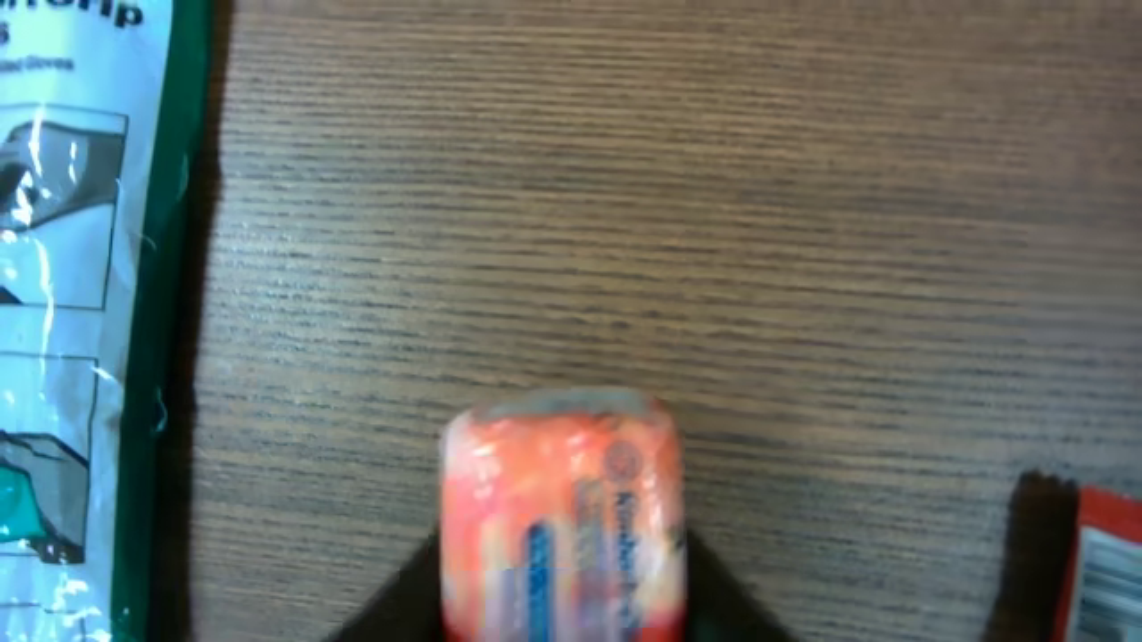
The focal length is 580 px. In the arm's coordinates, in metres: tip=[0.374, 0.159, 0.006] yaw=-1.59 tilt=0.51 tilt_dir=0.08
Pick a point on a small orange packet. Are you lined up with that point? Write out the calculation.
Small orange packet: pixel (562, 509)
Where the gripper would land: (564, 531)
Error right in the picture ~ 0.002 m
Error up in the picture ~ 0.012 m
Picture right, in the arm's axes = (cos(yaw), sin(yaw)) = (cos(-1.59), sin(-1.59)) = (-0.019, -1.000)
Picture up, in the arm's axes = (-sin(yaw), cos(yaw)) = (1.000, -0.019)
Move = error right * picture right + error up * picture up = 0.002 * (-0.019, -1.000) + 0.012 * (1.000, -0.019) = (0.012, -0.002) m
Target = tip + move = (0.374, 0.159) + (0.012, -0.002) = (0.386, 0.157) m
Distance to move = sqrt(0.012**2 + (-0.002)**2) = 0.012 m
Lined up (within 0.02 m)? 0.012 < 0.02, so yes
